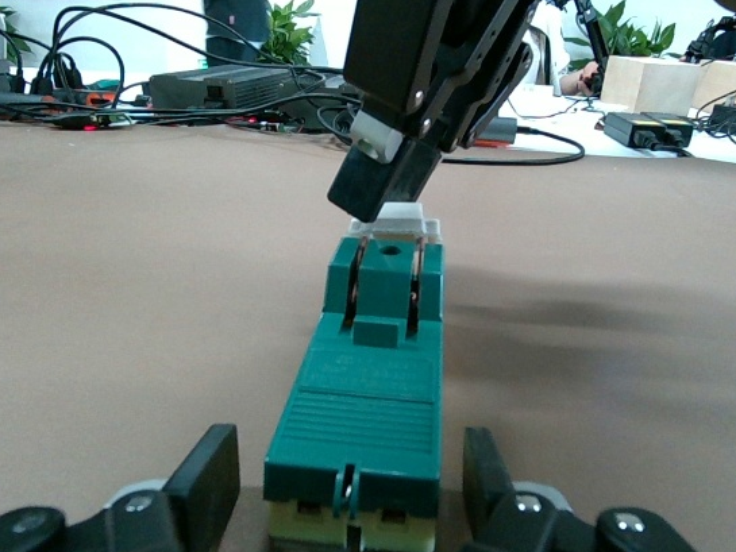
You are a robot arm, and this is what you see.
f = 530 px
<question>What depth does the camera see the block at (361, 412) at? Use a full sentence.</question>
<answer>In this image, the depth of the block at (361, 412) is roughly 144 mm.</answer>
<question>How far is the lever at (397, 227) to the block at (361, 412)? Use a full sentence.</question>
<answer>The lever at (397, 227) and the block at (361, 412) are 92 mm apart.</answer>
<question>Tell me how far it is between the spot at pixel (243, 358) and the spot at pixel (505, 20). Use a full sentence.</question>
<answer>A string stretched from the spot at pixel (243, 358) to the spot at pixel (505, 20) would measure 166 mm.</answer>
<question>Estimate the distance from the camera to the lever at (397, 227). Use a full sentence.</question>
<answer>Measured from the camera, the lever at (397, 227) is 214 mm away.</answer>
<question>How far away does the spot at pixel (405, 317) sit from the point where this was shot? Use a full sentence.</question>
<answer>In this image, the depth of the spot at pixel (405, 317) is roughly 181 mm.</answer>
